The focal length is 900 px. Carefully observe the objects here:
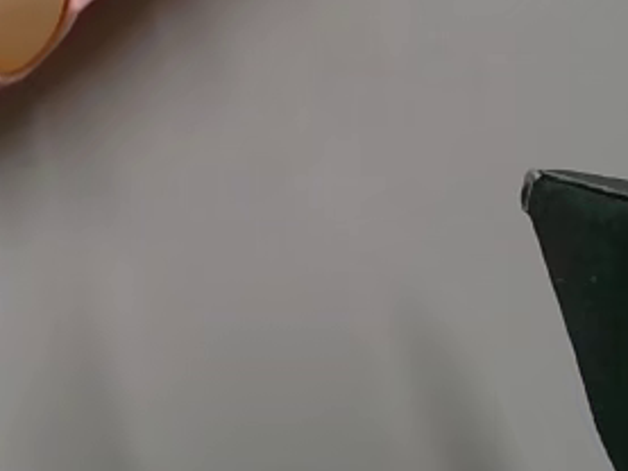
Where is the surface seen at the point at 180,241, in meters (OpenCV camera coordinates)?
(-0.029, 0.001, 0.196)

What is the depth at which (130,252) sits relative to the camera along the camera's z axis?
0.630ft

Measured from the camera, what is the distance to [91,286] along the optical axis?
187 millimetres

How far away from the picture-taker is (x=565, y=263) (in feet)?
0.336

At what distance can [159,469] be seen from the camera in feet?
0.575

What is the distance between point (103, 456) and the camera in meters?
0.173

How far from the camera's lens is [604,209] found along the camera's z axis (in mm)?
93

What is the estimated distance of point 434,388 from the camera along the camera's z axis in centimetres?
19.6

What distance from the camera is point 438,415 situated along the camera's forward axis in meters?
0.194

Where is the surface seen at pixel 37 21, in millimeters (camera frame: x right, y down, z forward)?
(-58, -45, 179)

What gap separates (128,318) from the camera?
0.609 feet
